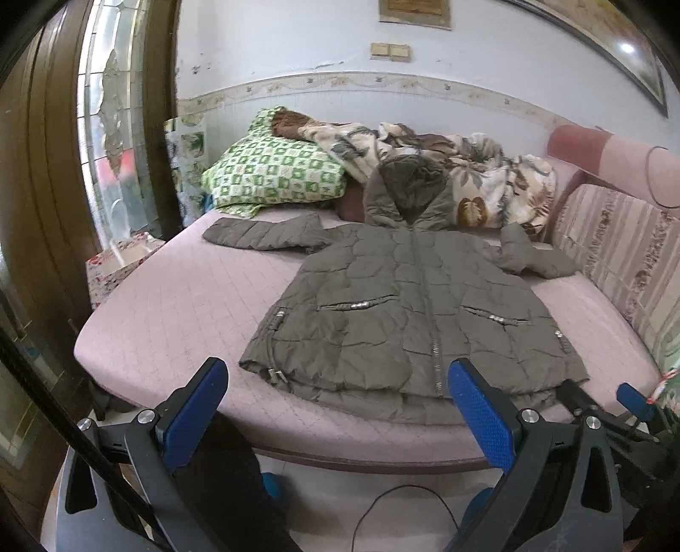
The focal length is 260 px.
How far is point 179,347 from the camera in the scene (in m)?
0.375

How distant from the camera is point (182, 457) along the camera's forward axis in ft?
0.199

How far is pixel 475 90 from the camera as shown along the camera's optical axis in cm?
80.1

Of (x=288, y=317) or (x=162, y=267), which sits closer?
(x=288, y=317)

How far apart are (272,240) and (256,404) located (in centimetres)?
44.6

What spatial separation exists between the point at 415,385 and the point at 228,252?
1.909 feet

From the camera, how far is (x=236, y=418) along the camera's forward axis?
299 millimetres

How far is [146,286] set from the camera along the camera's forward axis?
0.526m

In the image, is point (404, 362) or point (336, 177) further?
point (336, 177)

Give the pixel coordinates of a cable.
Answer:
[406,486]

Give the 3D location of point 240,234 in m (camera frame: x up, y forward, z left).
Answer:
(0.144, 0.719, 0.288)

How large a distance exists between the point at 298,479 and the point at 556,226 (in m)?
1.249

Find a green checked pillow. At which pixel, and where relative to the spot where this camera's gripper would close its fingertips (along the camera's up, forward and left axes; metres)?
[272, 174], offset (0.399, 0.667, 0.221)

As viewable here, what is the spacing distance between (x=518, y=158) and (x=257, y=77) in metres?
1.243

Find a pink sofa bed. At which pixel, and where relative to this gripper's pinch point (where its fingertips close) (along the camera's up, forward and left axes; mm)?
(179, 305), offset (-9, 335, 328)

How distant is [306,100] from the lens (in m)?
0.949

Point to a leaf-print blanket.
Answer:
(463, 169)

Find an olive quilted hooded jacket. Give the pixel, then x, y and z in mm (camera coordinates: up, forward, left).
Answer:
(407, 309), at (-43, 420, -114)

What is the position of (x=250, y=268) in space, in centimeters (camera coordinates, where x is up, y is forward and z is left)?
(3.7, 59.2, 20.7)

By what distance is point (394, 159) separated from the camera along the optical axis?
2.329ft

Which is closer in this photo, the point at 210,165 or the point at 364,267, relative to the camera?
the point at 364,267

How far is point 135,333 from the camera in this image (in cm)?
39.1
